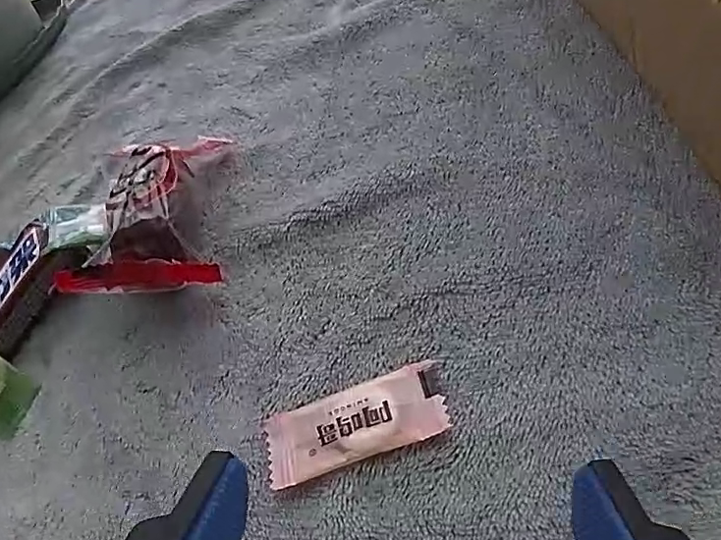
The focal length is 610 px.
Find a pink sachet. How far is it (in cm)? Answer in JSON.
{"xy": [355, 439], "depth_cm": 15.1}
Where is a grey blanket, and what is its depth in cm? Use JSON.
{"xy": [499, 281], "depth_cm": 16.5}
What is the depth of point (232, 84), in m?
0.250
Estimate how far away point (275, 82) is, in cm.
24.1
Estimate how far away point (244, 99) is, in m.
0.241
